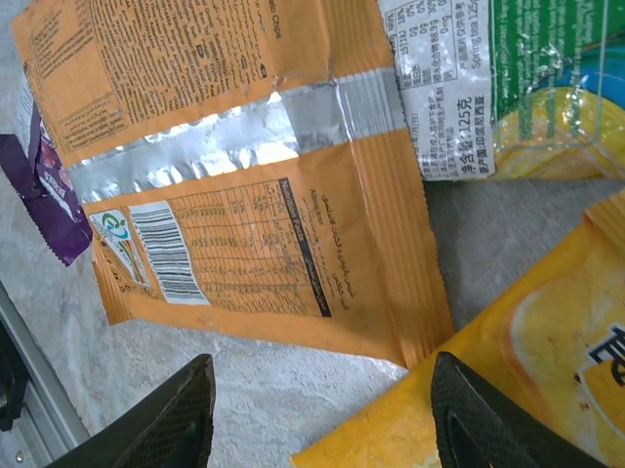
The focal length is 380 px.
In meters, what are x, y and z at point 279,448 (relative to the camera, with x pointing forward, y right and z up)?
(0.162, -0.016, -0.091)

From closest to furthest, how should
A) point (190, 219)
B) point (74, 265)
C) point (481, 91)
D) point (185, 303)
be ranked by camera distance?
1. point (481, 91)
2. point (190, 219)
3. point (185, 303)
4. point (74, 265)

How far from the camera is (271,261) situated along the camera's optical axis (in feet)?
0.391

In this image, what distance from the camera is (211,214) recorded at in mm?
124

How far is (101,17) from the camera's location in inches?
4.73

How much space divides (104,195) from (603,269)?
0.554ft

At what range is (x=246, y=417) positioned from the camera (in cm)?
17.2

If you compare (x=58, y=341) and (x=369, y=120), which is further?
(x=58, y=341)

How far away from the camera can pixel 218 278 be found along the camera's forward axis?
13.6cm

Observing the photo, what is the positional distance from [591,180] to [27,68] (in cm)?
21.0

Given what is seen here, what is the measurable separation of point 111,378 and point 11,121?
251 millimetres

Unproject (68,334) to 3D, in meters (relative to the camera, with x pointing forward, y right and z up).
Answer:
(0.276, -0.180, -0.073)

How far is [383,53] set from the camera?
10.0 centimetres

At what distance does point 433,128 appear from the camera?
0.100m

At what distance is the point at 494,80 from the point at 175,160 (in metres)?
0.095

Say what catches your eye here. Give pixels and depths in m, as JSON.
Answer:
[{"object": "orange packet", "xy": [293, 244], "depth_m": 0.112}]

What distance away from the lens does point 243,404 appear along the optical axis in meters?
0.173

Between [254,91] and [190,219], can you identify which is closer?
[254,91]
